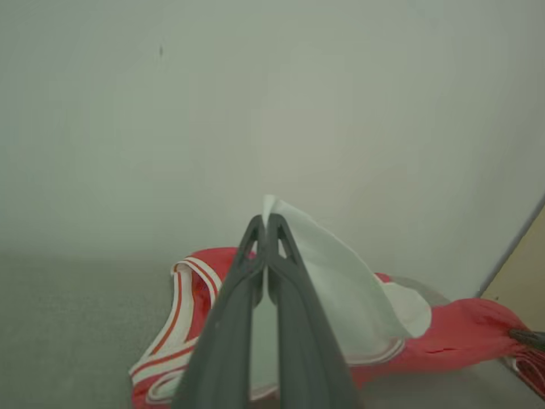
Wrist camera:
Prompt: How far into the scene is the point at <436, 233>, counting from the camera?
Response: It's roughly 87.4 cm from the lens.

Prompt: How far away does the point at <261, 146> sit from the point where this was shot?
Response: I'd estimate 50.4 cm.

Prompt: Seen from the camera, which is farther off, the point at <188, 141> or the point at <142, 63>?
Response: The point at <188, 141> is the more distant one.

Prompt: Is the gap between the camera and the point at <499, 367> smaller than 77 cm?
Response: Yes.

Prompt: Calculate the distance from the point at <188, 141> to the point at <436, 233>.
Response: Straight line: 80.8 cm.

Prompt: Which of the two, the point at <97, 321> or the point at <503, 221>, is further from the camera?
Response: The point at <503, 221> is farther.

